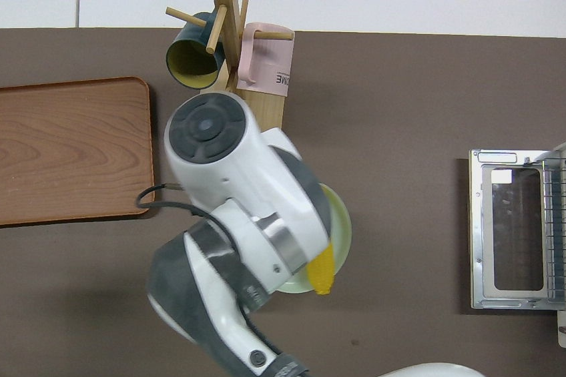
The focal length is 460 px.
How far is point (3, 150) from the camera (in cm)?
86.1
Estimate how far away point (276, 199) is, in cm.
40.1
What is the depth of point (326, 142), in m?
0.874
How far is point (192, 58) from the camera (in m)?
0.746
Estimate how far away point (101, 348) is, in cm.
83.4
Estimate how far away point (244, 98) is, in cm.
86.1
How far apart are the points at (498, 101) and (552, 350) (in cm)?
47.8
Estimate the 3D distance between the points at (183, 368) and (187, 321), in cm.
48.9
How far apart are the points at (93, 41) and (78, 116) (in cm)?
15.0
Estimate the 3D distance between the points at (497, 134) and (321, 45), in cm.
37.9
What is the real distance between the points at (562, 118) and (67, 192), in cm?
95.1
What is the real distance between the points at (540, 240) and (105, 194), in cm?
80.2
